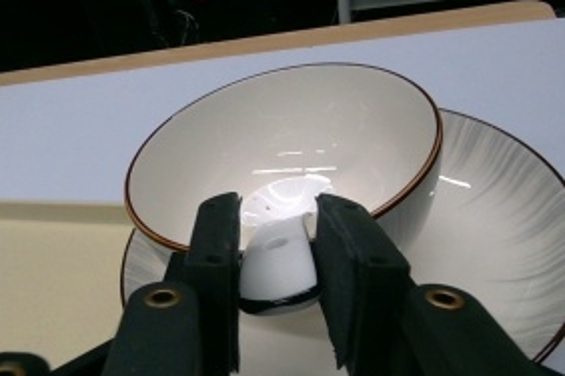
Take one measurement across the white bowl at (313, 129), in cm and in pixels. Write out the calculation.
Actual size: about 11.0 cm
Edges: (126, 188), (437, 118)
Size in pixels = sqrt((437 - 126)^2 + (188 - 118)^2) = 319 px
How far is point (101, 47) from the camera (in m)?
1.48
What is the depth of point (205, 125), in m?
0.19
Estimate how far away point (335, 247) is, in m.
0.09
